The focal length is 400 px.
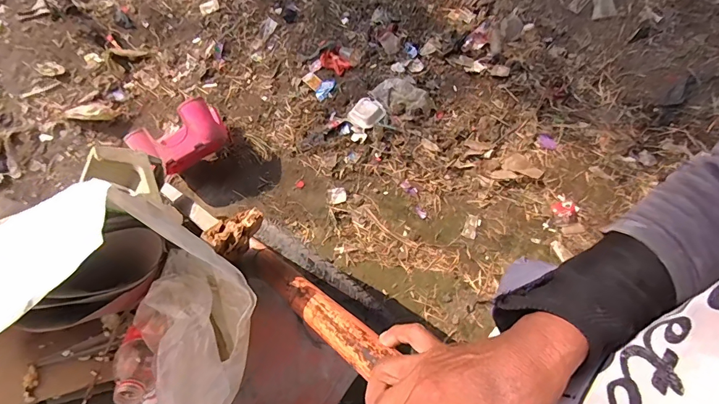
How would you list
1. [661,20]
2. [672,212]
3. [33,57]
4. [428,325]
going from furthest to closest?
[33,57] → [661,20] → [428,325] → [672,212]

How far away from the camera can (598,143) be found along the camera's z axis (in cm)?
163.2

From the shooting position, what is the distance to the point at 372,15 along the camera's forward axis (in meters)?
1.88

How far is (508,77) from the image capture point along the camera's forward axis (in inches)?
70.48

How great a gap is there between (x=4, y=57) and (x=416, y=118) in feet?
6.07

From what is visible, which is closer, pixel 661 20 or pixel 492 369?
pixel 492 369

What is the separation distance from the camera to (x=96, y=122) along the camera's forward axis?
1702mm

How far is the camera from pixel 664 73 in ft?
5.15

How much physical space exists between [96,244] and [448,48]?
177.9 cm

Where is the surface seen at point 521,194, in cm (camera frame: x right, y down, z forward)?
(63.7, -3.0, 156.9)

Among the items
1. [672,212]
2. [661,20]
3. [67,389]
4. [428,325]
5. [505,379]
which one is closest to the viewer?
[505,379]

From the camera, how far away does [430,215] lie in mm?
1582

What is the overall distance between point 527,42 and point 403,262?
3.814 ft

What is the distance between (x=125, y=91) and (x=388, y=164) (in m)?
1.25

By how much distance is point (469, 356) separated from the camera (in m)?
0.28

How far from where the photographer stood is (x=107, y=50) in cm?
186.8

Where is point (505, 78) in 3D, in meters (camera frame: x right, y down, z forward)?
(0.659, -0.556, 1.793)

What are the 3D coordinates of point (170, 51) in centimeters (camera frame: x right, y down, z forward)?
(-90.5, -72.2, 190.8)

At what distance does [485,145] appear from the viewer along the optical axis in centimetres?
163.8

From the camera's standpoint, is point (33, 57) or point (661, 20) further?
point (33, 57)

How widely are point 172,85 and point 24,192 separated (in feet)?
2.43

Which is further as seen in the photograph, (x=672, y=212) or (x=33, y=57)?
(x=33, y=57)

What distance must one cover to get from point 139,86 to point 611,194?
2.08 metres
